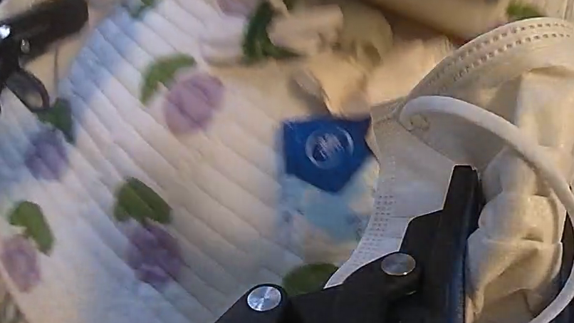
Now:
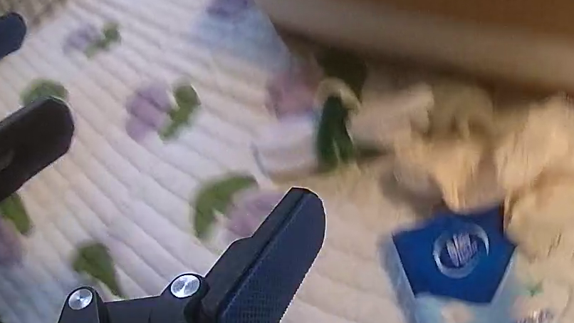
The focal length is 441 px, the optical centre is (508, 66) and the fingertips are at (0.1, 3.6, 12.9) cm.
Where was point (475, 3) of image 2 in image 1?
out of view
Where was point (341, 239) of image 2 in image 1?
[246, 119]
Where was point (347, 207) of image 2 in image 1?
[257, 95]
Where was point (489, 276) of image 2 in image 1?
[344, 172]
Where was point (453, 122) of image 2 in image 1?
[353, 41]
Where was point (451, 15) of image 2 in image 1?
out of view
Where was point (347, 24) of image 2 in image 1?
out of view
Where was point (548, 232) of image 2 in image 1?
[397, 149]
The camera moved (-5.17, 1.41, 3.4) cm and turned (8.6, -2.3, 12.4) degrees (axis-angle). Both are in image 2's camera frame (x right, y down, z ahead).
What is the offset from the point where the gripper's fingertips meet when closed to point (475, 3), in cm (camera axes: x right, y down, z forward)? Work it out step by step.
Match in image 1: out of view, so can't triangulate
Estimated depth ≈ 19.1 cm
Right of the camera = (x - centre x) · depth / focal length = (475 - 508) · 19.1 / 441 = -1.4 cm
Down from the camera = (y - centre y) · depth / focal length = (3 - 66) · 19.1 / 441 = -2.7 cm
Offset = (right, down, depth) - fingertips = (-1.4, -2.7, 19.1) - (0.1, 3.6, 12.9) = (-1.5, -6.3, 6.2) cm
Between the fingers? no
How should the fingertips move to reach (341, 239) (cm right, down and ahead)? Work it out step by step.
Match in image 1: (246, 119)
Lens distortion: too large to triangulate
Estimated depth ≈ 19.1 cm
Right of the camera ≈ -8.1 cm
Down from the camera ≈ 8.4 cm
Offset = (right, down, depth) - fingertips = (-8.1, 8.4, 19.1) - (0.1, 3.6, 12.9) = (-8.2, 4.8, 6.2) cm
Between the fingers? no
